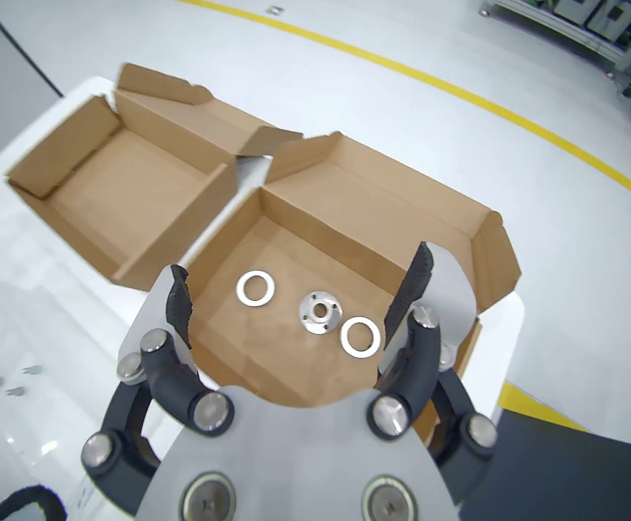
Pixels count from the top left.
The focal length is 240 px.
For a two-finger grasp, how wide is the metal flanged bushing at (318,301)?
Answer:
approximately 5.6 cm
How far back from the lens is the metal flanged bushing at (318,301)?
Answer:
approximately 31.6 cm
